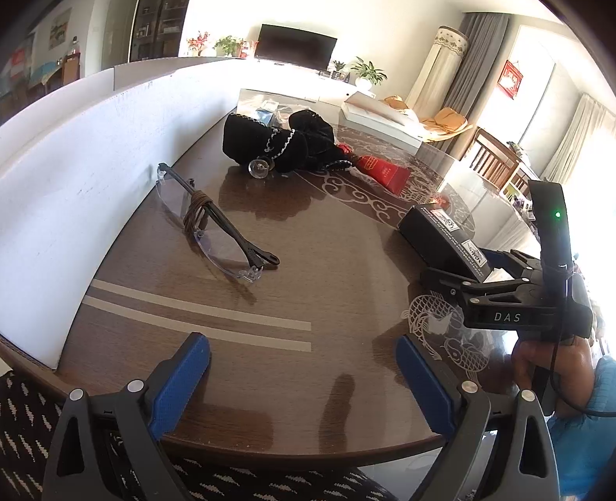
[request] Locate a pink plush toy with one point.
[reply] I don't see any pink plush toy in this image.
